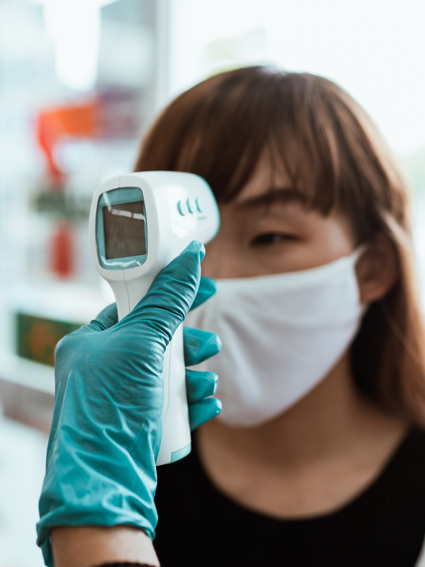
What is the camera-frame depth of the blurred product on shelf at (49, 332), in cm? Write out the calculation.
Opposite edges: (16, 315), (79, 327)
Actual size across the line of sight ≈ 32.2 cm
Size in the image = √((79 − 16)² + (327 − 315)²) = 64 px
Focal length ≈ 680 px
Distance from the camera = focal length × actual size / size in the image = 680 × 32.2 / 64 = 342.1 cm
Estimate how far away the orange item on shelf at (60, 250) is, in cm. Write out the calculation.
Opposite edges: (62, 221), (62, 279)
Actual size across the line of sight ≈ 28.4 cm
Size in the image = 279 − 221 = 58 px
Distance from the camera = focal length × actual size / size in the image = 680 × 28.4 / 58 = 333.0 cm
